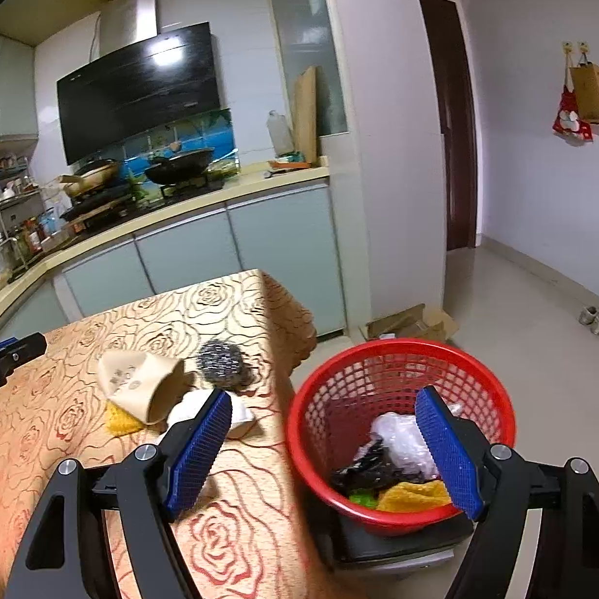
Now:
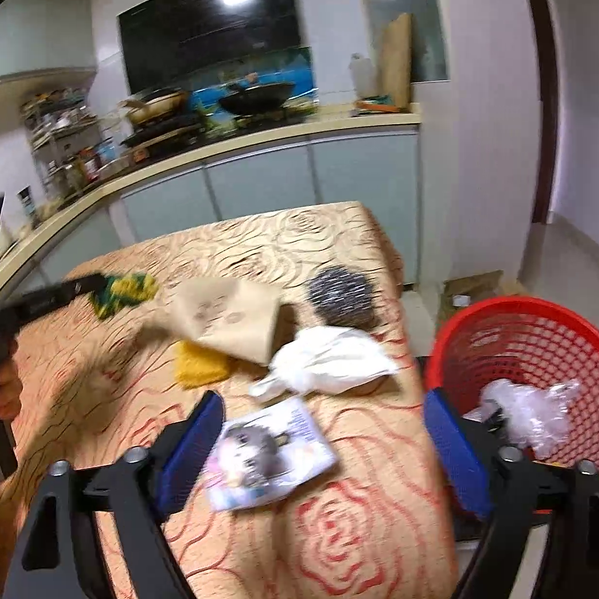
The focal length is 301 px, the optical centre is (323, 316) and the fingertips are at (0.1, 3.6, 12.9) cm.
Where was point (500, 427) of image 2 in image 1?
[382, 455]
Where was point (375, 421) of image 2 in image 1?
[242, 457]
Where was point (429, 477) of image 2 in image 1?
[282, 498]
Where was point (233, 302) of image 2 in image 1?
[139, 372]
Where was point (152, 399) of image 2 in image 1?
[94, 451]
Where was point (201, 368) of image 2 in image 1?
[123, 421]
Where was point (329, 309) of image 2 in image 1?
[210, 375]
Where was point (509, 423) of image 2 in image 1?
[390, 451]
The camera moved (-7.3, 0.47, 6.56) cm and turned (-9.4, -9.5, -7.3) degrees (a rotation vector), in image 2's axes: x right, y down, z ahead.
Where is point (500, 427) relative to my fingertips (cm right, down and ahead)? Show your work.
In image 1: (382, 455)
Lens distortion: too large to triangulate
Estimated depth ~ 23.7 cm
Right of the camera ~ 17.0 cm
Down from the camera ~ 10.7 cm
Offset = (right, down, depth) - fingertips = (17.0, 10.7, 23.7) - (0.1, 3.6, 12.9) = (16.9, 7.1, 10.8) cm
Would closing now pinch that exact spot? no
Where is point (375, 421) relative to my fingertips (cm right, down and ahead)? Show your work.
In image 1: (242, 457)
Lens distortion: too large to triangulate
Estimated depth ~ 18.4 cm
Right of the camera ~ 3.3 cm
Down from the camera ~ 6.7 cm
Offset = (right, down, depth) - fingertips = (3.3, 6.7, 18.4) - (0.1, 3.6, 12.9) = (3.2, 3.1, 5.5) cm
Would closing now pinch that exact spot? no
